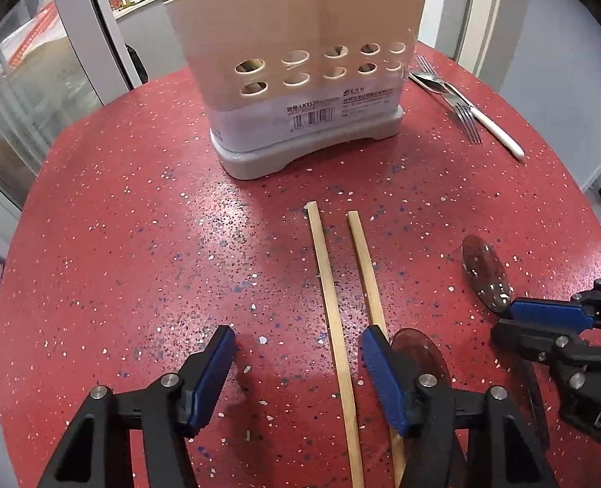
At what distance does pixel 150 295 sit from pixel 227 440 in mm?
97

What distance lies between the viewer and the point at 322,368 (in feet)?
0.38

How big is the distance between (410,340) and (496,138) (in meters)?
0.25

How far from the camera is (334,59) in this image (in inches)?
4.61

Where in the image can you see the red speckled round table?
(128, 229)

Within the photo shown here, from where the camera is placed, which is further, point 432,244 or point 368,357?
point 432,244

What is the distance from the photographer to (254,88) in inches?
4.80

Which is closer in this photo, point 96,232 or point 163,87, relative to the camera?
point 96,232

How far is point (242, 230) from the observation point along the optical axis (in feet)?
0.51

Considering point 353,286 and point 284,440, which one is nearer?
point 284,440

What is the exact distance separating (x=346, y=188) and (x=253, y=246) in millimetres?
72

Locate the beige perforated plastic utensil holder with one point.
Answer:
(307, 88)

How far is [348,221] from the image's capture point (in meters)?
0.15

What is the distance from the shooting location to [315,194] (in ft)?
0.55

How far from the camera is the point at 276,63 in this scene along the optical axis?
109 millimetres

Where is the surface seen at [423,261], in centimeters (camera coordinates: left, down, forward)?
(-7.3, 0.9, 14.0)

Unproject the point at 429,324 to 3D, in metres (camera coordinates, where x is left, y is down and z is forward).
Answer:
(-0.070, 0.043, 0.121)

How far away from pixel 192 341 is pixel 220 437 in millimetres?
55

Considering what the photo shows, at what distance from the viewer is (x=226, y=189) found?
0.570ft
